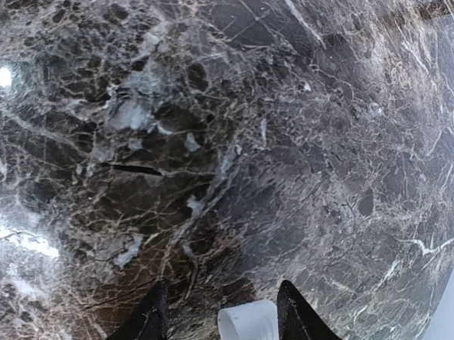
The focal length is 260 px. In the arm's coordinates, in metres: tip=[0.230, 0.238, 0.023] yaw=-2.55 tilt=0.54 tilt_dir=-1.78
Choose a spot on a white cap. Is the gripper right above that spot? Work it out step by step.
White cap: at (248, 323)
Where the gripper would land: (212, 280)
Offset right in the image ≈ 0.012 m
Offset up in the image ≈ -0.019 m
Image right, in the arm's axes = (cos(yaw), sin(yaw)) = (cos(-2.55), sin(-2.55)) = (-0.830, -0.558)
Image up, in the arm's axes = (-sin(yaw), cos(yaw)) = (0.558, -0.830)
Move = offset right × image right + offset up × image up = 0.012 × (-0.830, -0.558) + (-0.019) × (0.558, -0.830) = (-0.021, 0.009) m
Target = tip + move = (0.230, 0.238) + (-0.021, 0.009) = (0.209, 0.247) m
Length of the move = √((-0.021)² + 0.009²) = 0.023 m
Lined up (within 0.02 m)? 0.023 ≥ 0.02, so no
